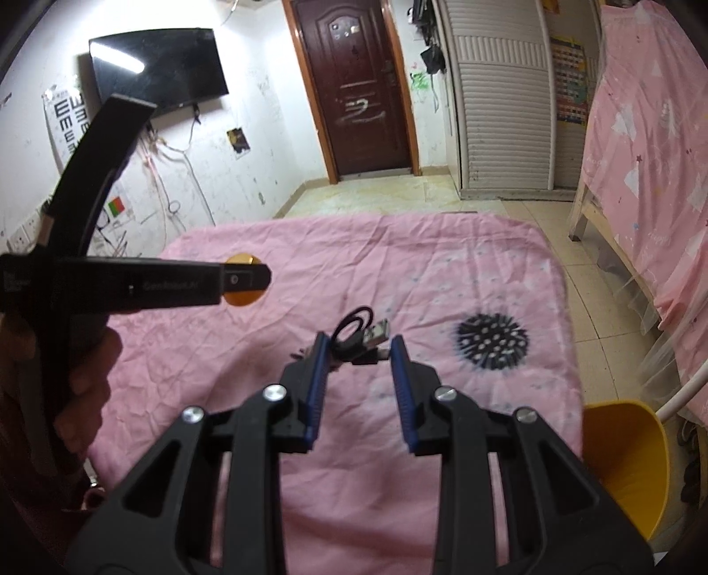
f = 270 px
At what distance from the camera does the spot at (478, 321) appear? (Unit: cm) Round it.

18 centimetres

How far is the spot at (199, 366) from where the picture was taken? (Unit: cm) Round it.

20 centimetres

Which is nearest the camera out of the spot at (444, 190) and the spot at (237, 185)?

The spot at (237, 185)

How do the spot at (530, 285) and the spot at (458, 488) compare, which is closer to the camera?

The spot at (458, 488)

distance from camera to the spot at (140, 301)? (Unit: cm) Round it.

8 centimetres

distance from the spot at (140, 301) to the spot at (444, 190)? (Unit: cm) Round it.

227 centimetres

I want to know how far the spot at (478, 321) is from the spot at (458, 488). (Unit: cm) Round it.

15 centimetres

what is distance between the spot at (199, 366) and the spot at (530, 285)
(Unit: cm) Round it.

29 centimetres

